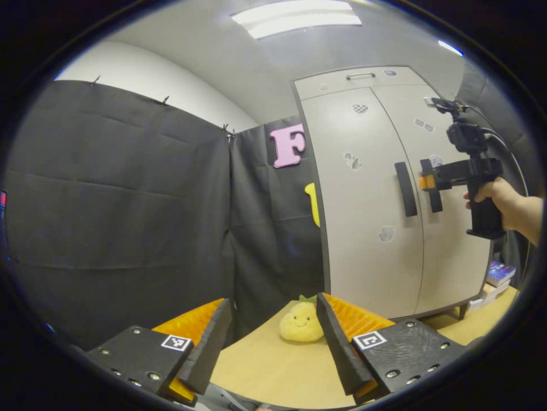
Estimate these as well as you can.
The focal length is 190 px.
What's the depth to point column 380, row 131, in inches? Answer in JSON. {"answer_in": 16.2}
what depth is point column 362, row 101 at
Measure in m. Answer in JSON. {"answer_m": 0.442}
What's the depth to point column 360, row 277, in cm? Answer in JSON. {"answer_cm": 40.3}
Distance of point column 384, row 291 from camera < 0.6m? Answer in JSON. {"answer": true}
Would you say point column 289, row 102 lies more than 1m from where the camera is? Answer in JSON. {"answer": true}
